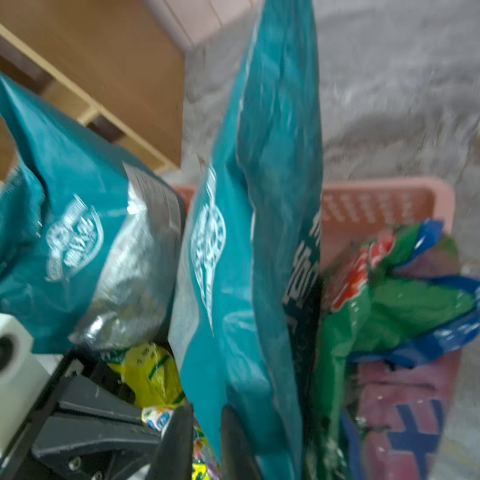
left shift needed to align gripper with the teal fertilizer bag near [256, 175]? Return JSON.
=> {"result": false}
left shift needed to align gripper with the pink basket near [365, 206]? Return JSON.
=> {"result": false}
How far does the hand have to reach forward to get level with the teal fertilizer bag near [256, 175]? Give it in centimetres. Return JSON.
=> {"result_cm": 3}
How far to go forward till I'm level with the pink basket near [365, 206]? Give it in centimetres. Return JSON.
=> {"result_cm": 19}
